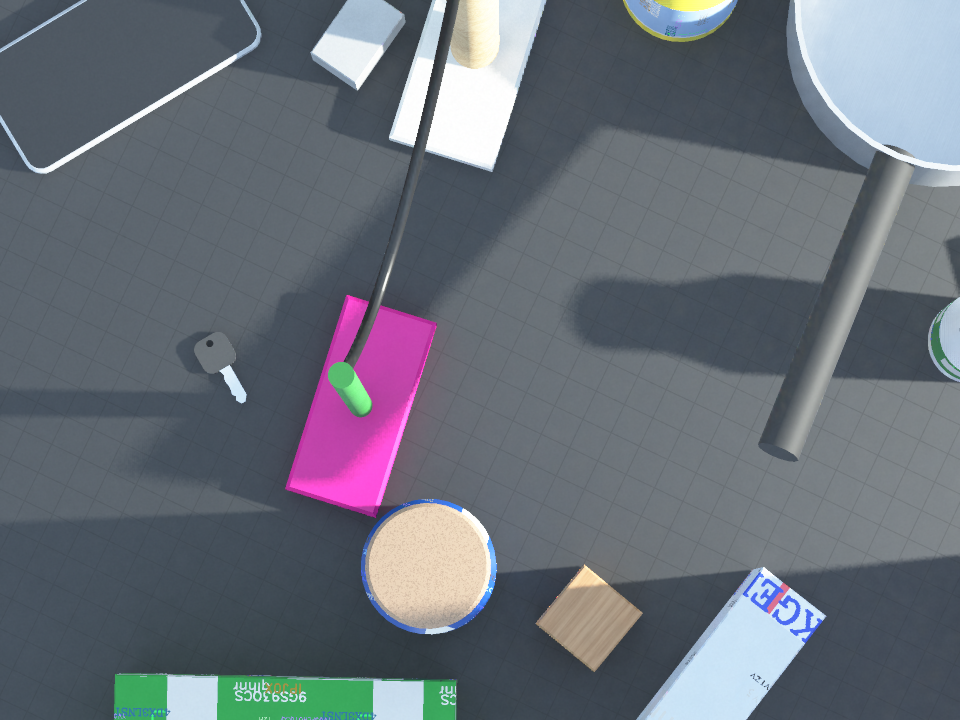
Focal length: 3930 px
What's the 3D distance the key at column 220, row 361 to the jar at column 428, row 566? 0.19 m
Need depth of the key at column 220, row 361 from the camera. 2.11 m
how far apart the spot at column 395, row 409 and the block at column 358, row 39 0.20 m
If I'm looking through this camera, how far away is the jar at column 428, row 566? 2.00 m
